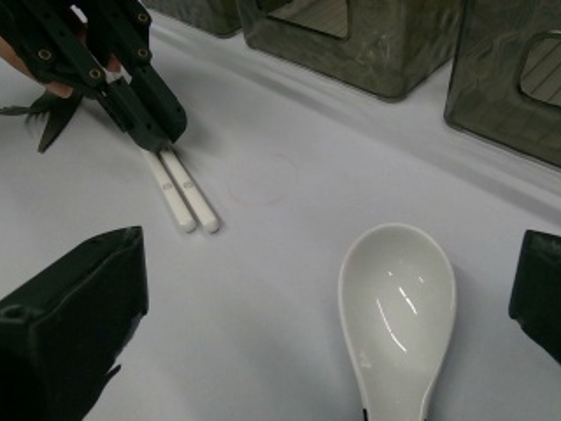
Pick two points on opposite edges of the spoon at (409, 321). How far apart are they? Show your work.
Real span ≈ 4.0 cm
Edges: (340, 321), (454, 321)
Span in the image = 454 − 340 = 114 px
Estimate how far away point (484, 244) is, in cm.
16.3
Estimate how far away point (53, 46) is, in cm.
19.1
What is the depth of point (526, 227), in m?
0.165
